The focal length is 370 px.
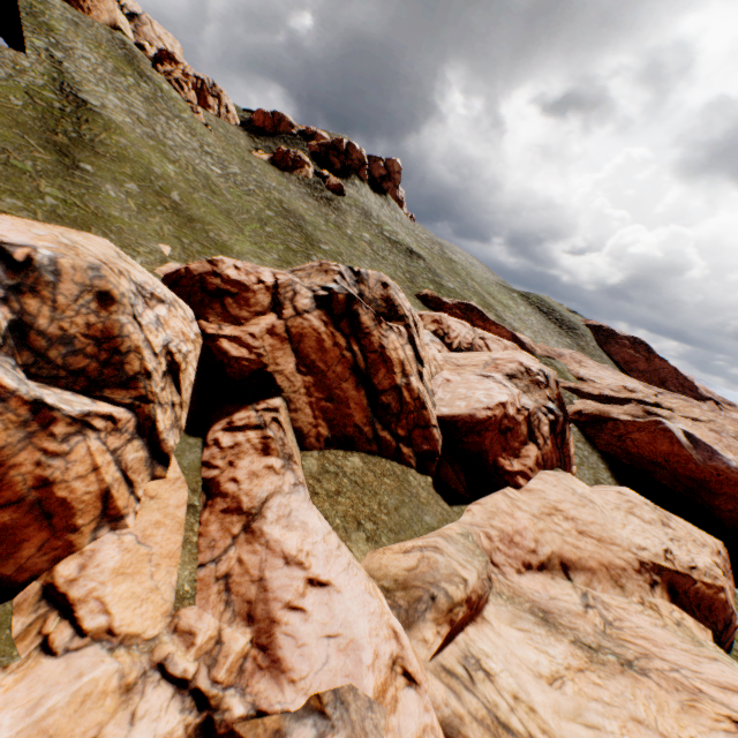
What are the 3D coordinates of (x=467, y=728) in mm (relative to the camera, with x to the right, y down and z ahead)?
(2572, 9369, 9625)

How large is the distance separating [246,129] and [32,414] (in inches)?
2716

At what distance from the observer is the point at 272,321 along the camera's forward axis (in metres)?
18.1

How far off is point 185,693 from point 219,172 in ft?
150

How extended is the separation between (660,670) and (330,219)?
50.8 m

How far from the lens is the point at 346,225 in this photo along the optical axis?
51875 mm

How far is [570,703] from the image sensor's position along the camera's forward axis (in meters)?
11.8

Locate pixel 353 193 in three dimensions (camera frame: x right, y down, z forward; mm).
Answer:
(-2600, -29368, 61625)

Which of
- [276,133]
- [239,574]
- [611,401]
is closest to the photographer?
[239,574]

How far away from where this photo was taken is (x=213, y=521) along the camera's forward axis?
12758mm

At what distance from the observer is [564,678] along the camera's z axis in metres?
12.6

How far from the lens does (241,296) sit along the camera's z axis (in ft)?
61.0

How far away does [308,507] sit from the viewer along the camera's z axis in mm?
14391

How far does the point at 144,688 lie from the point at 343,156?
229 feet

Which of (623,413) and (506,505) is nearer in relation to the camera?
(506,505)

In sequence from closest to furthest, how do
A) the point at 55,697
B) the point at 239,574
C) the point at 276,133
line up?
the point at 55,697, the point at 239,574, the point at 276,133

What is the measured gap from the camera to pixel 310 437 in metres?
17.8

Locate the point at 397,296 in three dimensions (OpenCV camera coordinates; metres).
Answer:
(1.87, -4.76, 24.38)

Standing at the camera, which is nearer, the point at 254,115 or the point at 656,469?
the point at 656,469

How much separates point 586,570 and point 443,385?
13.2 meters

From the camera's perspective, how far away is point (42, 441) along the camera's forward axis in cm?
916

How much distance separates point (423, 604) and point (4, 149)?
33134 mm

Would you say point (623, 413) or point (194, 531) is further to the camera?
point (623, 413)
